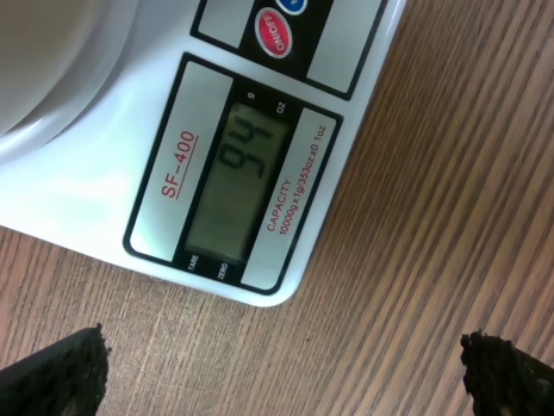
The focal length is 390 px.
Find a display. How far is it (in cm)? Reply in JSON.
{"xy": [242, 168], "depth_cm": 12.9}
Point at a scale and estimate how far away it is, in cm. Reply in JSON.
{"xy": [179, 186], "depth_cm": 12.7}
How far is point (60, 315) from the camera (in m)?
0.153
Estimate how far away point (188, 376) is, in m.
0.159
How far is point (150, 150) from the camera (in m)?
0.124
